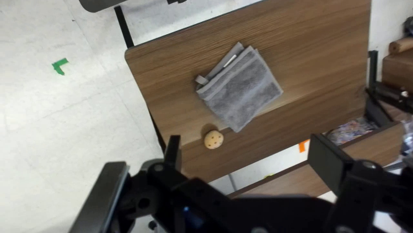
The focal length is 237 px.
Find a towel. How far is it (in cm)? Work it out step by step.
Pixel: (241, 89)
Endpoints: (211, 110), (266, 63)
Apparent size = √((266 - 211)² + (110 - 63)²) = 72 px
Actual size ≈ 17.5 cm
Depth = focal length × actual size / apparent size = 237 × 17.5 / 72 = 57.6 cm
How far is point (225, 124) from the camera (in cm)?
64.8
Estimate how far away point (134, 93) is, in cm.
121.1
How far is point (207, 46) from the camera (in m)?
0.542
